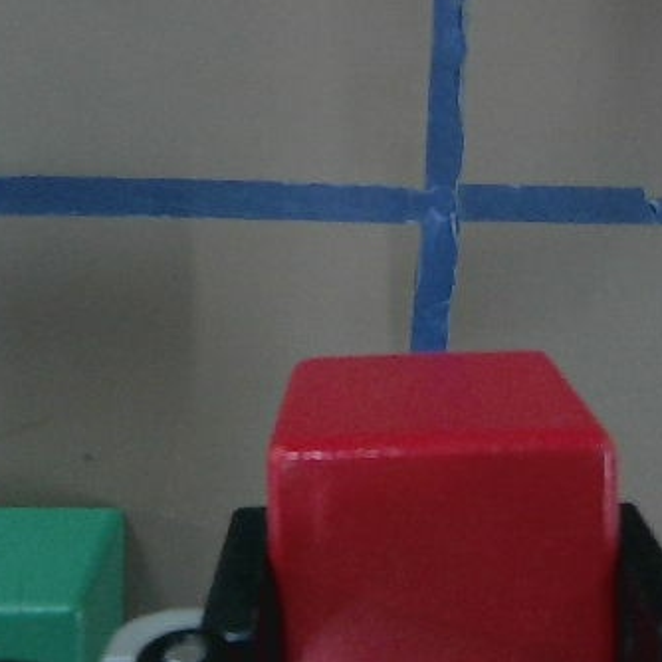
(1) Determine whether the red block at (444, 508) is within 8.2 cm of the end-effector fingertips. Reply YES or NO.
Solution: YES
